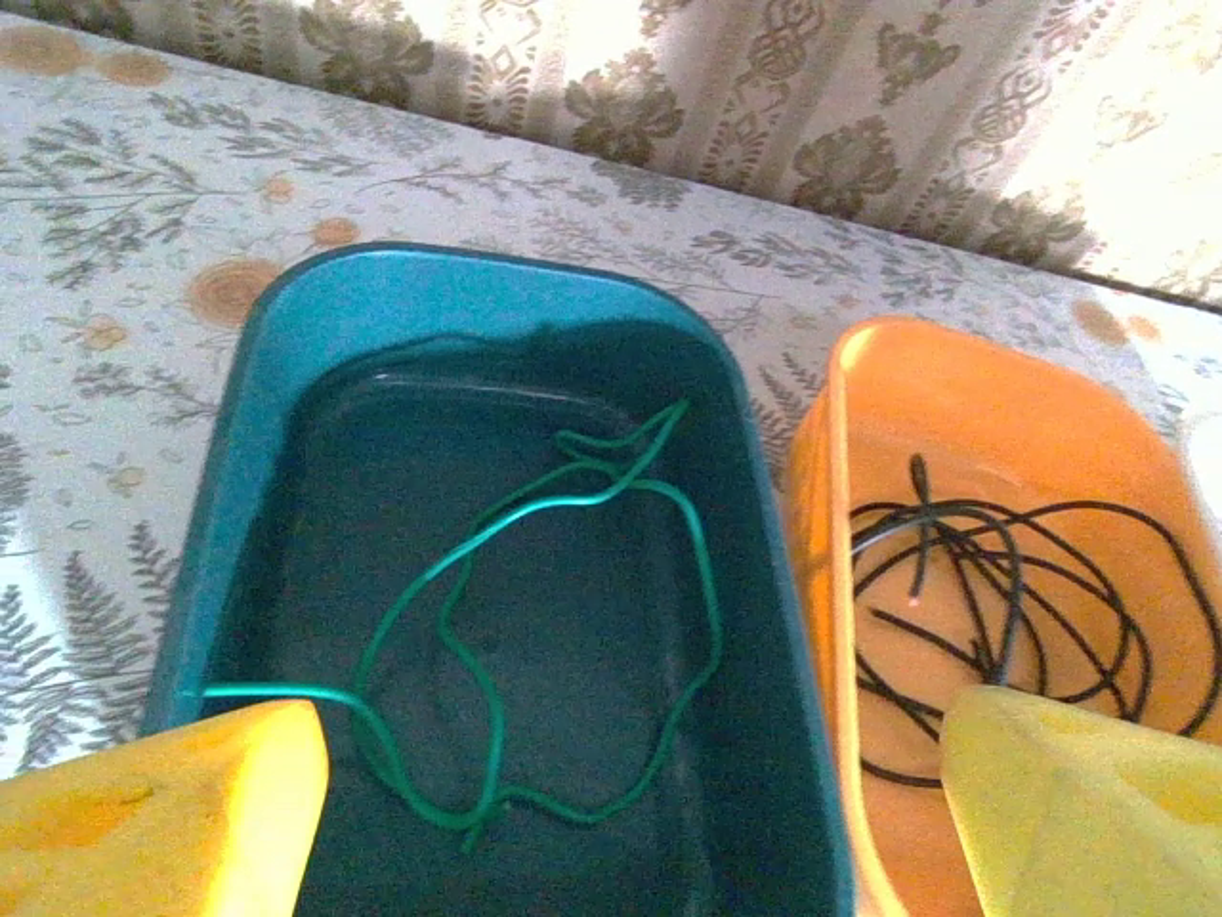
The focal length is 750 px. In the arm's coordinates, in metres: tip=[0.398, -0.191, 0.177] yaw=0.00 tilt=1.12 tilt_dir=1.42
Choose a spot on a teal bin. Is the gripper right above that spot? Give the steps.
Teal bin: pixel (249, 423)
Going straight down, the gripper lands at: (473, 889)
Gap right in the picture ≈ -0.083 m
Gap up in the picture ≈ 0.108 m
Picture right, in the arm's axes = (cos(yaw), sin(yaw)) = (cos(0.00), sin(0.00)) = (1.000, 0.000)
Picture up, in the arm's axes = (-sin(yaw), cos(yaw)) = (0.000, 1.000)
Move = gap right × picture right + gap up × picture up = -0.083 × (1.000, 0.000) + 0.108 × (0.000, 1.000) = (-0.083, 0.108) m
New position = tip + move = (0.398, -0.191) + (-0.083, 0.108) = (0.315, -0.083) m
Distance to move = √((-0.083)² + 0.108²) = 0.136 m
Lined up (within 0.02 m)? 0.136 ≥ 0.02, so no
